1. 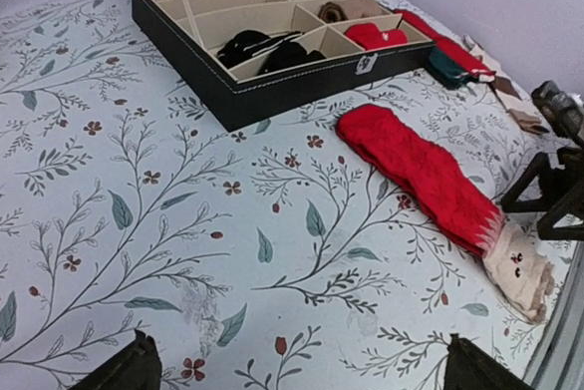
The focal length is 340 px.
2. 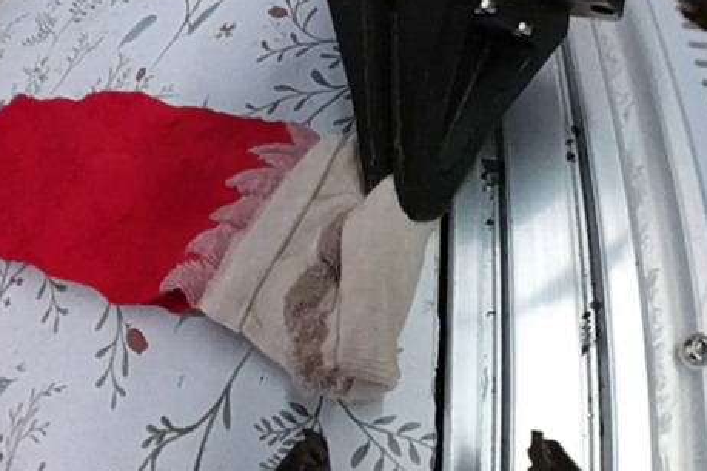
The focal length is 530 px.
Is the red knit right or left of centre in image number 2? left
